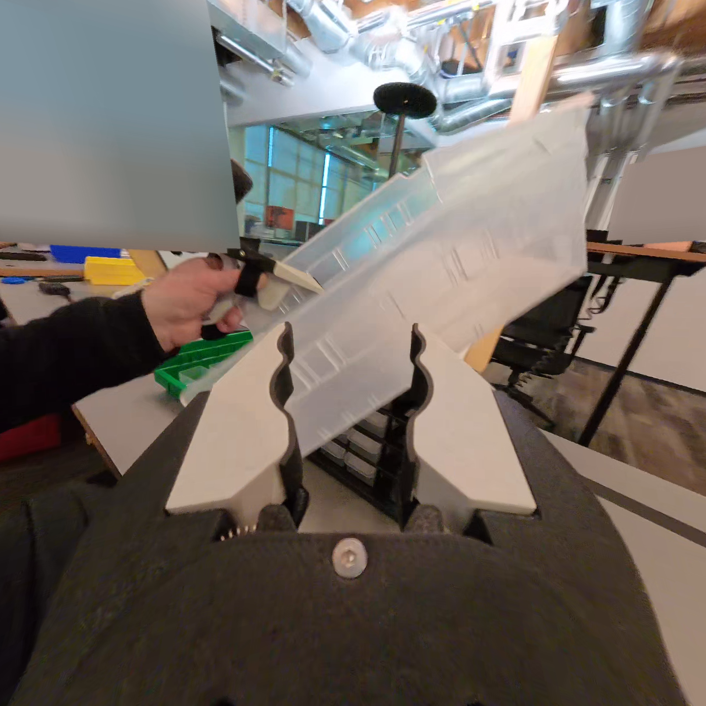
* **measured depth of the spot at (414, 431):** 7.9 cm
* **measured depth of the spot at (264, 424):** 7.9 cm
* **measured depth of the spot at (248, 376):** 9.6 cm
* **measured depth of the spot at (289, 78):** 365.5 cm
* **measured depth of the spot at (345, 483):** 48.2 cm
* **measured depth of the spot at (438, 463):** 7.0 cm
